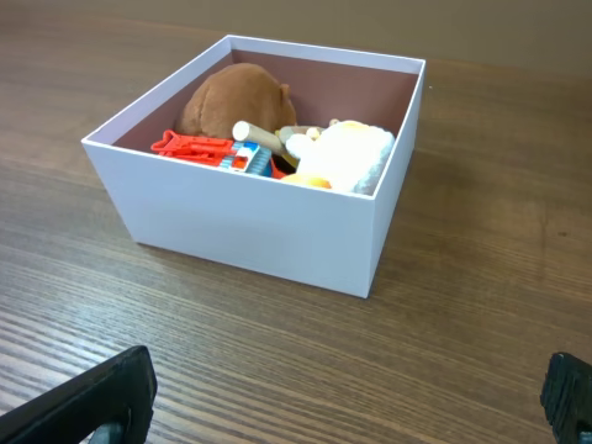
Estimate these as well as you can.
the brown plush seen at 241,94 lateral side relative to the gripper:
left
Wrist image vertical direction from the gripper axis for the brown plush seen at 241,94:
up
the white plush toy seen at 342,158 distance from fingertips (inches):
8.1
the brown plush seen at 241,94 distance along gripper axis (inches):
10.3
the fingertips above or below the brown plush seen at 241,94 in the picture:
below
